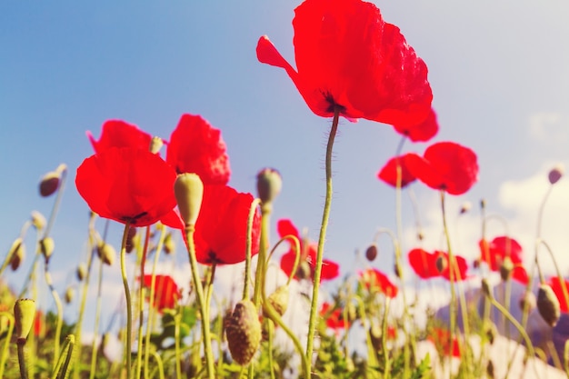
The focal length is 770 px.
Input: Please work out how wide the red poppy flower at (127, 185) is. Give it in centimetres. Use a full sentence.
Output: To fit around the red poppy flower at (127, 185), the fingers should spread 5 cm.
Input: distance from camera to the poppy seed pod at (244, 332) in centimetres? Use a full sentence.
Output: Seen from the camera, the poppy seed pod at (244, 332) lies at a depth of 31 cm.
Input: Compare the depth of the poppy stem at (321, 242) and the red poppy flower at (127, 185); which is closer to the camera? Use a full sentence.
Output: In the depth comparison of the poppy stem at (321, 242) and the red poppy flower at (127, 185), the closer one is the poppy stem.
Input: What's the end-to-end length of the poppy seed pod at (244, 332) in centimetres? Use a full sentence.
Output: The length of the poppy seed pod at (244, 332) is about 3 cm.
